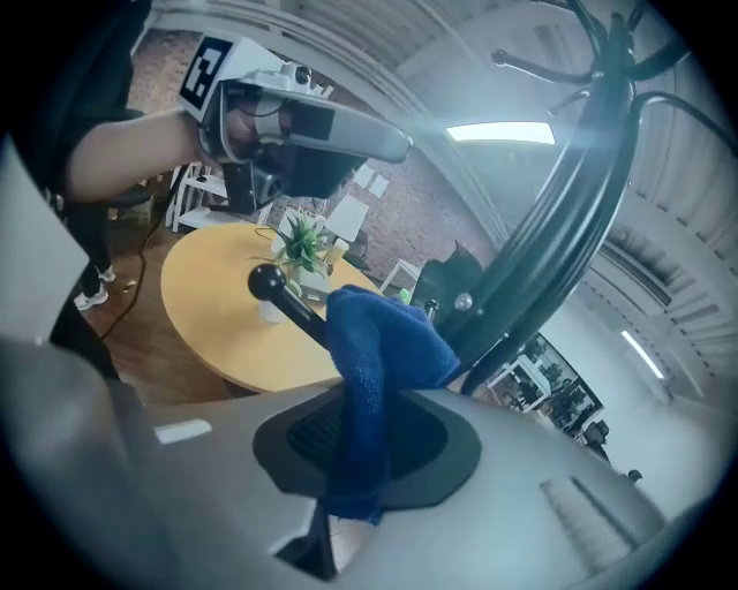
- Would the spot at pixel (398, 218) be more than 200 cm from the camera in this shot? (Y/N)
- Y
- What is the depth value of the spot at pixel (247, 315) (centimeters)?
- 40.5 cm
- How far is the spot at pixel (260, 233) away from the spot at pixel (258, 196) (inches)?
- 34.5 in
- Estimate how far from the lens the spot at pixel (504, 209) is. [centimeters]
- 302.7 cm
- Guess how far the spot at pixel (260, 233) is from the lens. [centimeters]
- 81.0 cm
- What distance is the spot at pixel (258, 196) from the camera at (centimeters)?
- 12.5 cm
